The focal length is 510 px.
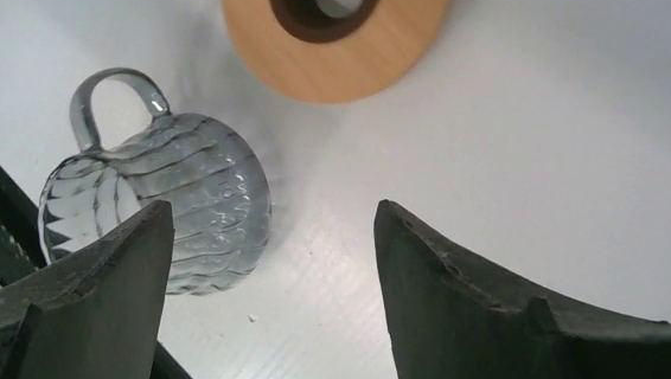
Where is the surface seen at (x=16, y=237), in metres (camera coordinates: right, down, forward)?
(-0.261, 0.040, 0.395)

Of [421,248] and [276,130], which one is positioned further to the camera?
[276,130]

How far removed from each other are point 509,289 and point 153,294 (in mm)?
79

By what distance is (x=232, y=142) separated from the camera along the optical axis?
28.2cm

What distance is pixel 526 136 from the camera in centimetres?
24.7

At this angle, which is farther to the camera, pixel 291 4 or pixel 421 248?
pixel 291 4

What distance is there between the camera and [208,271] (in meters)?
0.27

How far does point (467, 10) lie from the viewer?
0.25 meters

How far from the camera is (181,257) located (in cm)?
25.2

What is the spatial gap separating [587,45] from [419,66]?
0.07 m

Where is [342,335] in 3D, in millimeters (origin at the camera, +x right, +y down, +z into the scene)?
(3, 83, 299)

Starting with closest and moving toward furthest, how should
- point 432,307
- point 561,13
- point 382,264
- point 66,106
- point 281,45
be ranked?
1. point 432,307
2. point 382,264
3. point 561,13
4. point 281,45
5. point 66,106

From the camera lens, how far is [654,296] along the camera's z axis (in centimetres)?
24.0

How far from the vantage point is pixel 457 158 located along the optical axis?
26.0 centimetres

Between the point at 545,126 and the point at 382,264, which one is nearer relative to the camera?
the point at 382,264

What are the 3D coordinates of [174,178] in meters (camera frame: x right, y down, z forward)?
(-0.080, -0.006, 0.248)

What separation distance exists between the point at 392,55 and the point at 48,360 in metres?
0.20

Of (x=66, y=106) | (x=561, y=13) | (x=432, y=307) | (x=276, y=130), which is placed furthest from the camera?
(x=66, y=106)

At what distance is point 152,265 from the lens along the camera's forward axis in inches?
4.72

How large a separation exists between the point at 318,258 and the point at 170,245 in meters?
0.16

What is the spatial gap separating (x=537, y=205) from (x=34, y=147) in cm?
35.3

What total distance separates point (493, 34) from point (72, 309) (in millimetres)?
225

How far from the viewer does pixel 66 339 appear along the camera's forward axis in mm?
71
